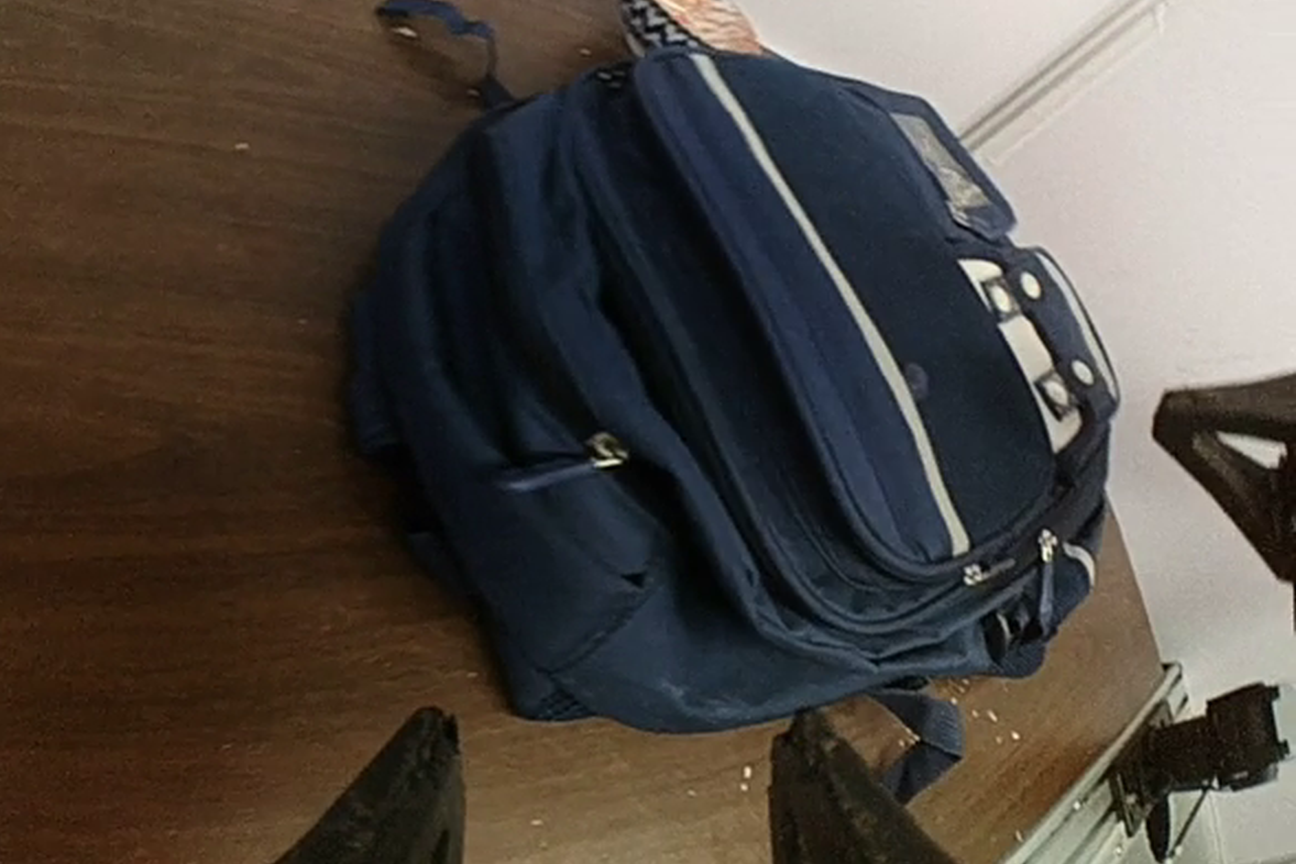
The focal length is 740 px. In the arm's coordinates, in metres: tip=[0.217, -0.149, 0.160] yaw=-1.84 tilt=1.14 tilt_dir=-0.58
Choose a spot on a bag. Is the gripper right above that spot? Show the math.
Bag: at (727, 379)
Going straight down, the gripper lands at: (344, 769)
Gap right in the image ≈ 0.073 m
Gap up in the image ≈ 0.118 m
Image right, in the arm's axes = (cos(yaw), sin(yaw)) = (cos(-1.84), sin(-1.84)) = (-0.266, -0.964)
Image up, in the arm's axes = (-sin(yaw), cos(yaw)) = (0.964, -0.266)
Move = gap right × image right + gap up × image up = 0.073 × (-0.266, -0.964) + 0.118 × (0.964, -0.266) = (0.094, -0.102) m
Target = tip + move = (0.217, -0.149) + (0.094, -0.102) = (0.311, -0.251) m
Distance to move = √(0.094² + (-0.102)²) = 0.139 m
Lined up (within 0.02 m)? 0.139 ≥ 0.02, so no
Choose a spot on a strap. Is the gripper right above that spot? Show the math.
Strap: at (936, 720)
Going straight down, the gripper lands at: (344, 769)
Gap right in the image ≈ 0.255 m
Gap up in the image ≈ 0.027 m
Image right, in the arm's axes = (cos(yaw), sin(yaw)) = (cos(-1.84), sin(-1.84)) = (-0.266, -0.964)
Image up, in the arm's axes = (-sin(yaw), cos(yaw)) = (0.964, -0.266)
Move = gap right × image right + gap up × image up = 0.255 × (-0.266, -0.964) + 0.027 × (0.964, -0.266) = (-0.042, -0.253) m
Target = tip + move = (0.217, -0.149) + (-0.042, -0.253) = (0.175, -0.402) m
Distance to move = √((-0.042)² + (-0.253)²) = 0.256 m
Lined up (within 0.02 m)? 0.256 ≥ 0.02, so no
